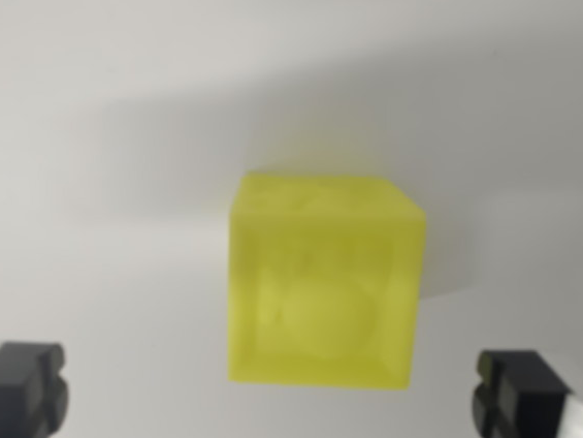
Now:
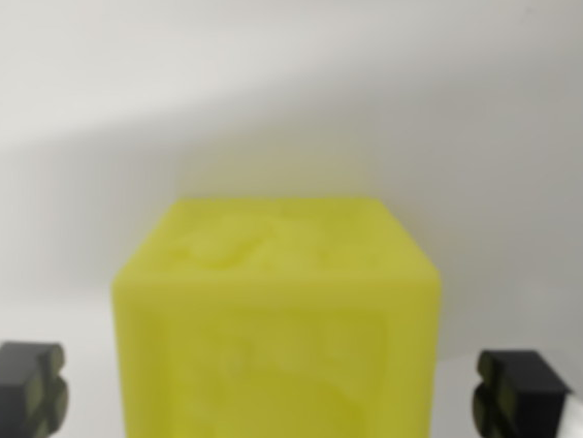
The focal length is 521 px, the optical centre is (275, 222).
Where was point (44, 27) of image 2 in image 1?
[161, 47]
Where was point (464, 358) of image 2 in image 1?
[443, 297]
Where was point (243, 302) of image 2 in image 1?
[304, 228]
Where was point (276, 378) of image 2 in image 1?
[321, 277]
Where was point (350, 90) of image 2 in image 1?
[369, 99]
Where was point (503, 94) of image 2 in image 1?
[475, 106]
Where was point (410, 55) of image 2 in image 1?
[412, 77]
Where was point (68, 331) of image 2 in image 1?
[156, 266]
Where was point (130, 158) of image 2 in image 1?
[212, 141]
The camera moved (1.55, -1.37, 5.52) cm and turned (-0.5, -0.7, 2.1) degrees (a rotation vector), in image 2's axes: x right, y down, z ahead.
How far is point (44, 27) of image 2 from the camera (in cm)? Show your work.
In image 1: (161, 47)
Lens distortion: small
Without the rotation = (161, 47) rotated by (0.5, 0.7, -2.1) degrees = (161, 47)
Disparity in x = 161 − 44 = 117 px
Pixels from centre = 161 − 275 = -114 px
Depth = (focal length × move right − pixels from centre × move ahead) / disparity = (521 × 1.55 − (-114) × 5.52) / 117 = (807.55 − (-629.28)) / 117 = 1436.83 / 117 = 12.3 cm
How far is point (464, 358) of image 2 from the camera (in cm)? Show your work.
In image 1: (443, 297)
Lens distortion: small
Without the rotation = (443, 297) rotated by (0.5, 0.7, -2.1) degrees = (452, 286)
Disparity in y = 286 − 358 = -72 px
Pixels from centre = 286 − 222 = 64 px
Depth = (focal length × move down − pixels from centre × move ahead) / disparity = (521 × (-1.37) − 64 × 5.52) / (-72) = (-713.77 − 353.28) / (-72) = -1067.05 / (-72) = 14.8 cm
